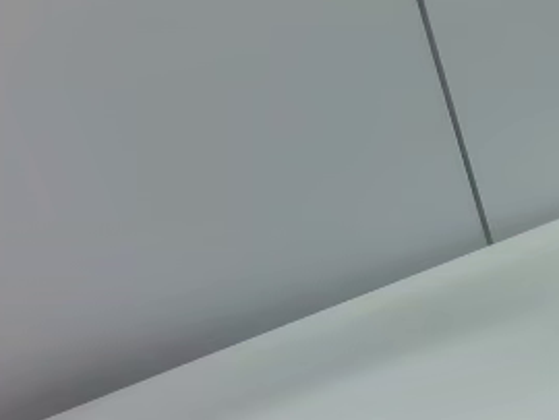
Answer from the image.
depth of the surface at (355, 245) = 31 inches.
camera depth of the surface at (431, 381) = 25 inches.
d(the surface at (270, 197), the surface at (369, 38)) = 4 inches.
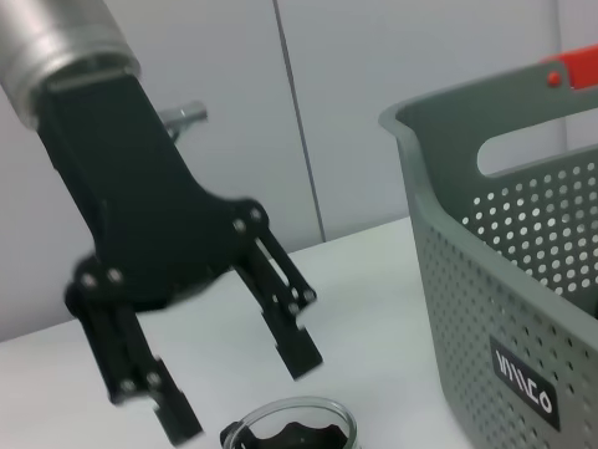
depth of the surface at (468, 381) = 16 inches.
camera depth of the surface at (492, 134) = 19 inches.
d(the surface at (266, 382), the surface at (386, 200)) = 12 inches.
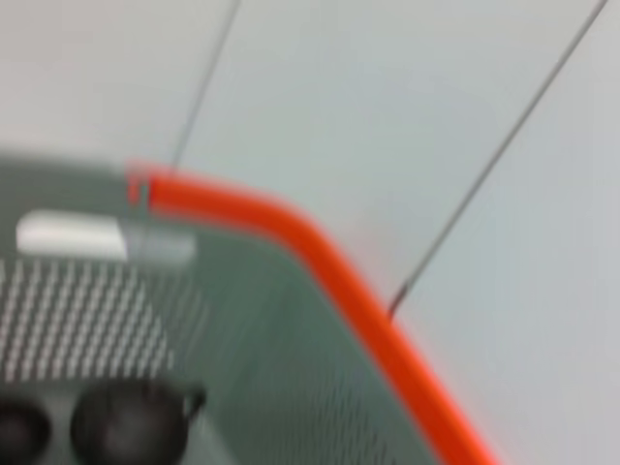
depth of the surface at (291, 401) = 17 inches.
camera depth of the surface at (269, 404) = 17 inches.
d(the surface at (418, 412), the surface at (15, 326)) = 10 inches.
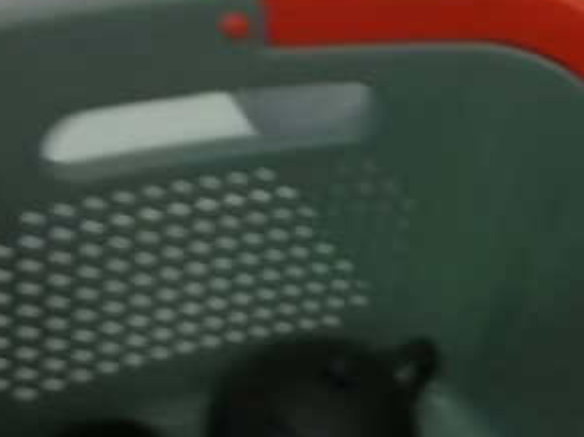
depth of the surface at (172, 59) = 15 inches.
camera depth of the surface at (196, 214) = 16 inches.
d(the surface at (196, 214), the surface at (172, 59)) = 3 inches.
